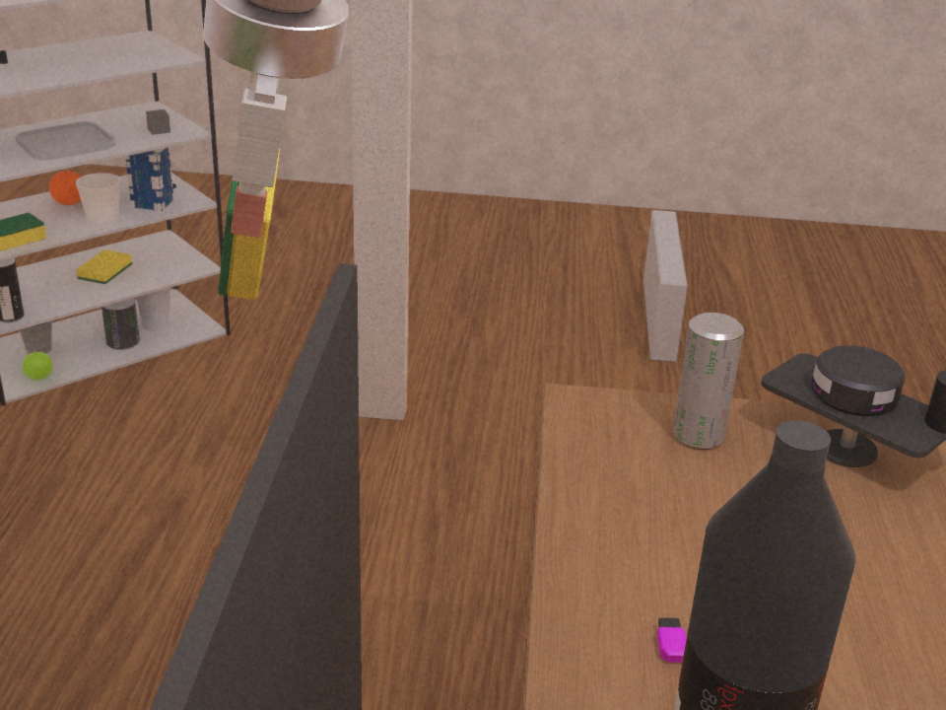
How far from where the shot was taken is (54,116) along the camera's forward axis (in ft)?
11.76

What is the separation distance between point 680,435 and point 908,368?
1.76m

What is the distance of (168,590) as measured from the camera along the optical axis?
2.01 meters

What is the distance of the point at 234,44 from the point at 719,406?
660 mm

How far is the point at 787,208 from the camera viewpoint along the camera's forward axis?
11.423ft

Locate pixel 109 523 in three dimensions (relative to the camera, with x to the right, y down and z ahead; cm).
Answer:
(-66.2, 30.6, 215.7)

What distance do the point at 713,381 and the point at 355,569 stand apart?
52.0 cm

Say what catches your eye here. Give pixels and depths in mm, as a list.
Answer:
- can (708,380): 1155 mm
- plug (671,639): 946 mm

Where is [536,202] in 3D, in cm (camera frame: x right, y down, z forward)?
(19.0, -45.4, 352.9)

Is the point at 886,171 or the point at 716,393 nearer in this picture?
the point at 716,393

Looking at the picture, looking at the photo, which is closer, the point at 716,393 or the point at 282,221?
the point at 716,393

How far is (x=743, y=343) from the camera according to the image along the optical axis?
2833mm

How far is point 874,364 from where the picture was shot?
116.8 centimetres

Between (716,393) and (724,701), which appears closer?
(724,701)

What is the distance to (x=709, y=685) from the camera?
72.7cm

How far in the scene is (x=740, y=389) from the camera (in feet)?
8.70

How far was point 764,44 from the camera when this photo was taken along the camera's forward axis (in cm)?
325.4

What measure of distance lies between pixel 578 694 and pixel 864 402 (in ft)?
1.42
